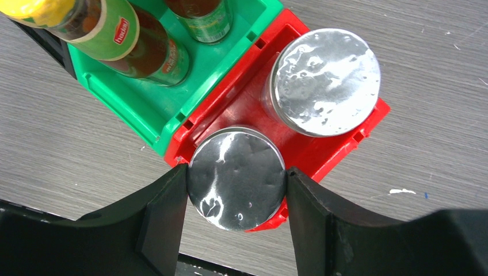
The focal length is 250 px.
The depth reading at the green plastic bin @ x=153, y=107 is 28.8 centimeters.
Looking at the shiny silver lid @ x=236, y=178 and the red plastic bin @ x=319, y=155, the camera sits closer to the shiny silver lid.
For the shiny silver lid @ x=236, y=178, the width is 5.3 centimeters.
